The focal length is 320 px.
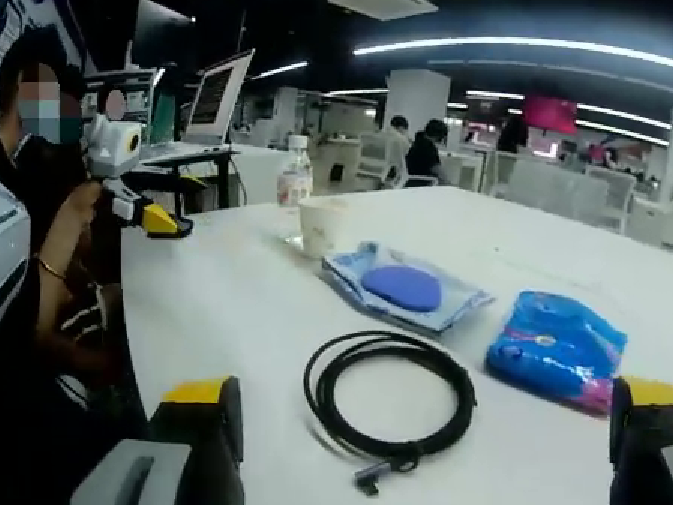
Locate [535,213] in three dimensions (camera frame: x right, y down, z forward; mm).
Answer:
(660, -131, 909)

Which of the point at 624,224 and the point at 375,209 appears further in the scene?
the point at 624,224

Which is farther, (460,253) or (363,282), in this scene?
(460,253)

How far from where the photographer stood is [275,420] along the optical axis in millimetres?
215

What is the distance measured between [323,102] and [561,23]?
408.3 cm

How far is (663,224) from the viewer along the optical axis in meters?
1.75

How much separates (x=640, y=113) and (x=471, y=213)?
5.46 metres

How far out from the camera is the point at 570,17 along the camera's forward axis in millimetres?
2061

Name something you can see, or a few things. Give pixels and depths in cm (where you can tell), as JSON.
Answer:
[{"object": "cable", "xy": [391, 400]}, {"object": "packet", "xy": [403, 289], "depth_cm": 38.0}, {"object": "bag", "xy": [556, 349], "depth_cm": 22.6}]

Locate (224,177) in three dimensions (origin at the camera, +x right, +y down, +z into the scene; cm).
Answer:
(-35.0, -21.6, 90.7)

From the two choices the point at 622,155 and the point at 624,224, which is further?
the point at 622,155

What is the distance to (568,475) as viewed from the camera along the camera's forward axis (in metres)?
0.14

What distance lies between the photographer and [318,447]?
0.19m

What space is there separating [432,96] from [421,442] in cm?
551.6

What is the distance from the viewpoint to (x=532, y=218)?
0.84m

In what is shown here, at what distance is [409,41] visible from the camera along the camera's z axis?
4.07 meters

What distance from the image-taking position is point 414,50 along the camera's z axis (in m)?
4.39

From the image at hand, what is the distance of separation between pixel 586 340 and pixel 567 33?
431.2 cm
